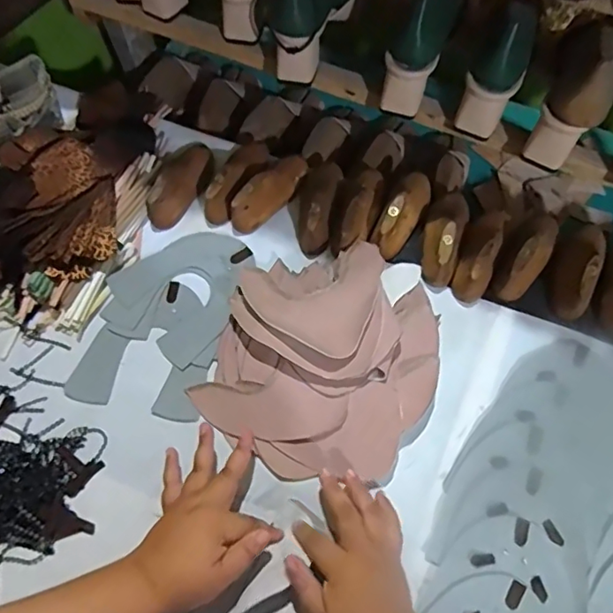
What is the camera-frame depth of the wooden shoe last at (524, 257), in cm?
65.3
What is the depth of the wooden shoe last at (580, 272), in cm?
63.7
